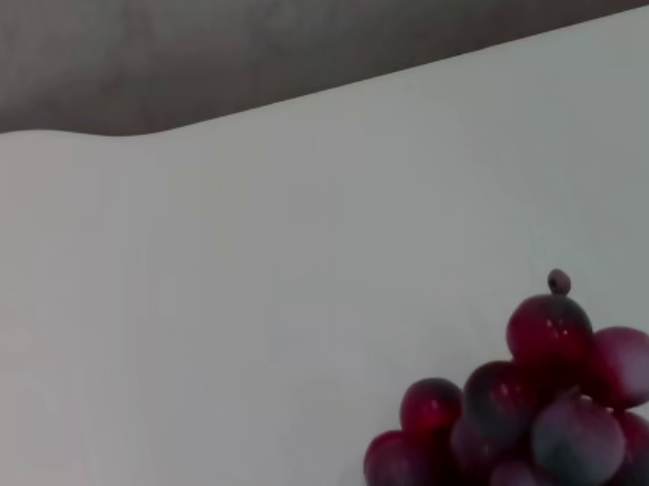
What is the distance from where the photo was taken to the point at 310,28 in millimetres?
384

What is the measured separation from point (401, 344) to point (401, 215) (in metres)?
0.053

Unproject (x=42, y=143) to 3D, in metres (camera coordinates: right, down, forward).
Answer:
(-0.106, -0.038, 0.358)

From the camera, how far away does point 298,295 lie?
0.998 ft

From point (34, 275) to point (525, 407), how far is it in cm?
17.8

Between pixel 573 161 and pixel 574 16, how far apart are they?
0.395ft

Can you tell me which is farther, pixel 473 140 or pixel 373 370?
pixel 473 140

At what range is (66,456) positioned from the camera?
273 millimetres

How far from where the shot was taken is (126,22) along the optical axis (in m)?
0.356

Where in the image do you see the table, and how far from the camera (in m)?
(183, 364), 0.290 m

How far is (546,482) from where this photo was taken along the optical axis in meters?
0.207

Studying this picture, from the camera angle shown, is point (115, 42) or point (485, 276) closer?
point (485, 276)

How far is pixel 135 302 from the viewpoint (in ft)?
1.006

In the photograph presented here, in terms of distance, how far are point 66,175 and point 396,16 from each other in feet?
0.494

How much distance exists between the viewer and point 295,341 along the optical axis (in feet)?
0.961

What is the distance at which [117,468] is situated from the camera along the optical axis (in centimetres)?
26.9

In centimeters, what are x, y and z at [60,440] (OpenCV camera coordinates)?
(-7.7, 5.8, 27.6)
